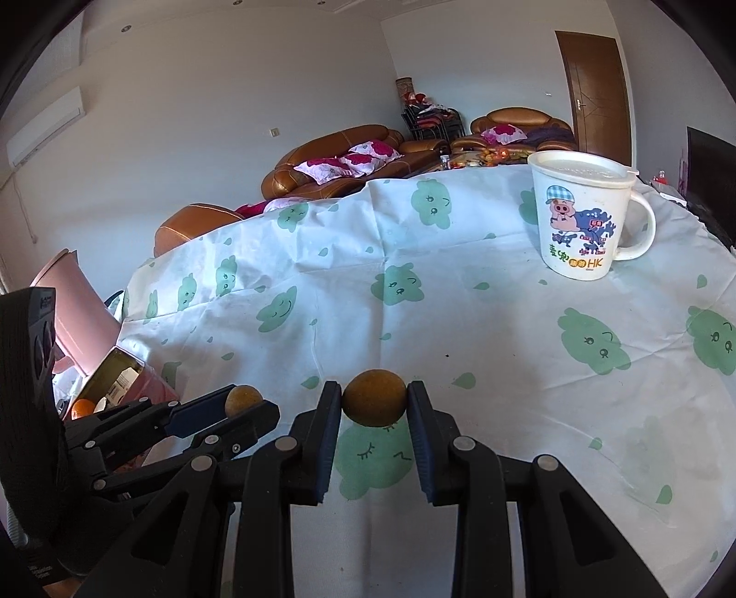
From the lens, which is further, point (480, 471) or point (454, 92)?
point (454, 92)

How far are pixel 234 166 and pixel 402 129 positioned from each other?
8.700 feet

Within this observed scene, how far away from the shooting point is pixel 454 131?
3174 millimetres

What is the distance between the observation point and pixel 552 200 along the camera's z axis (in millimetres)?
170

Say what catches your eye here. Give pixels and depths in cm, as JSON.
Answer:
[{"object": "cartoon mug", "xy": [584, 216], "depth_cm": 15.4}]

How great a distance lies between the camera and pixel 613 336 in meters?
0.143

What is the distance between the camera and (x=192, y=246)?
15.33 inches

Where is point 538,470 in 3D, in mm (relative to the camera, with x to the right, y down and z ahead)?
(47, 43, 60)

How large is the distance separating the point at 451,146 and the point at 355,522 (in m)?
3.548

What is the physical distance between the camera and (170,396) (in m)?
0.200

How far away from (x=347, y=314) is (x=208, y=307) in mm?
209

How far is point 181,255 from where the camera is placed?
15.53 inches

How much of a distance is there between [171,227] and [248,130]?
65.72 inches

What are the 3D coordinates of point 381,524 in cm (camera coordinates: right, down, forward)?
(0.4, 9.7, 10.6)

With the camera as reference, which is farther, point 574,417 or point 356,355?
point 356,355

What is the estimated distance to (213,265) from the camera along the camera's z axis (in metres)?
0.363

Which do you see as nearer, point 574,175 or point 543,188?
point 574,175

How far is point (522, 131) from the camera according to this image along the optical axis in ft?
7.947
